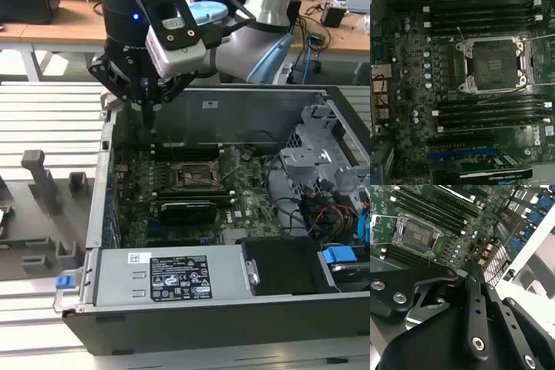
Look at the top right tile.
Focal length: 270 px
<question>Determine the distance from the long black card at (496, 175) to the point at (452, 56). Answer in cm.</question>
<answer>16 centimetres</answer>
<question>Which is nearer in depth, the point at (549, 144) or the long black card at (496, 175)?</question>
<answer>the long black card at (496, 175)</answer>
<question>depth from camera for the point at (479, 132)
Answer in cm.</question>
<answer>37 centimetres</answer>
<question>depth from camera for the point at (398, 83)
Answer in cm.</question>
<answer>35 centimetres</answer>
